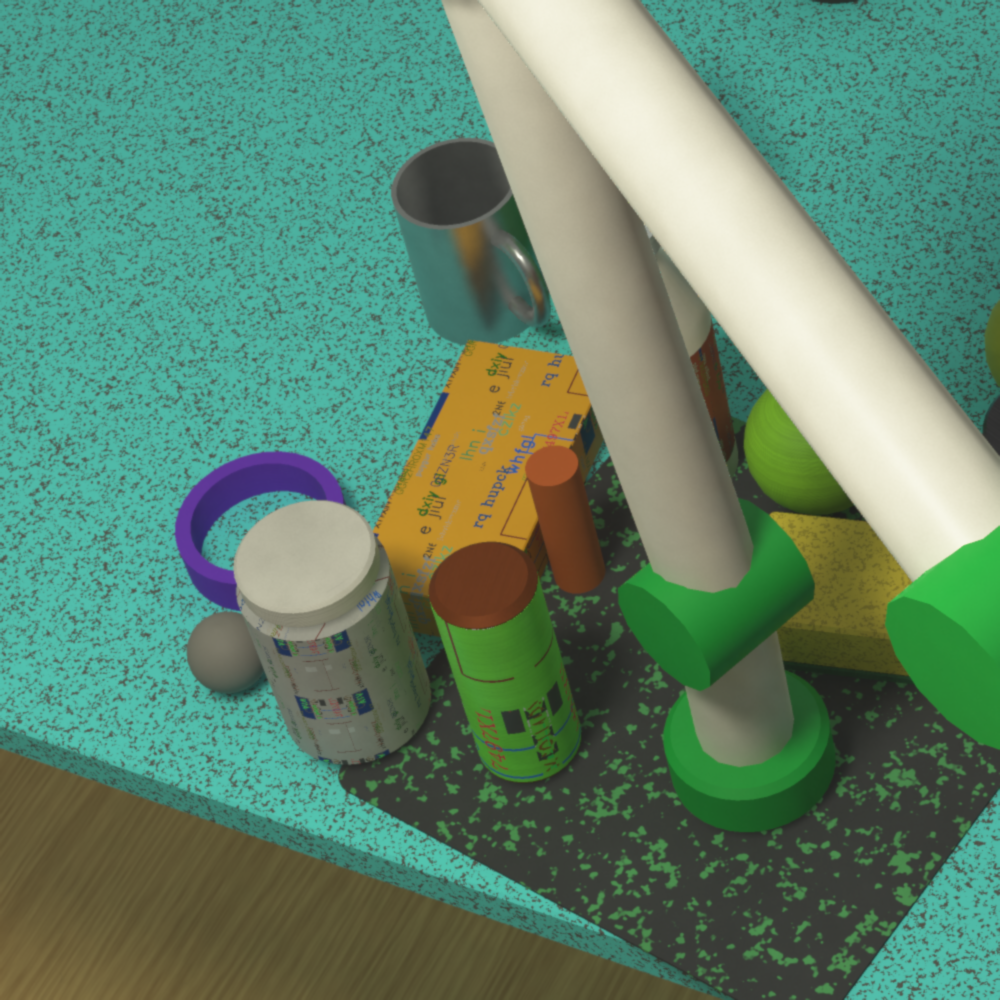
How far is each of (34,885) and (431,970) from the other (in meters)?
0.354

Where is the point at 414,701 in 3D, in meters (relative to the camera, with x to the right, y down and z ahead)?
(-0.043, 0.102, 1.639)

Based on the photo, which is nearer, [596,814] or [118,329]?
[596,814]

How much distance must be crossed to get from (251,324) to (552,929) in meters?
0.459

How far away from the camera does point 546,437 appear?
67.97 inches

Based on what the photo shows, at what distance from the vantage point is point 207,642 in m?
1.672

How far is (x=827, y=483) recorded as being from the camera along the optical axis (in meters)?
1.658

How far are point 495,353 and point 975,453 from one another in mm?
733

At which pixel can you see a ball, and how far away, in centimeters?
(223,653), 167.0 centimeters

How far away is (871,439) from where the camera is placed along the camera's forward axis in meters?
1.068

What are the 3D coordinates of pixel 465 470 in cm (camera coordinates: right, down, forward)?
(-1.8, -1.6, 172.2)

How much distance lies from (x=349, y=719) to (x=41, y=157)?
54.7 centimetres

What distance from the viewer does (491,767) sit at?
1.622m

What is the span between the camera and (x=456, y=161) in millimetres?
1817

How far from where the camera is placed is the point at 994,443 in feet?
5.141

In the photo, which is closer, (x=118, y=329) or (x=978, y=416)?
(x=978, y=416)

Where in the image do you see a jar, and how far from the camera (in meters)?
(331, 632), 1.568 meters

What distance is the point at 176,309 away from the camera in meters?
1.897

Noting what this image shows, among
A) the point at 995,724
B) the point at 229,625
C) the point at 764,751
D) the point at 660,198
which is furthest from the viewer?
the point at 229,625
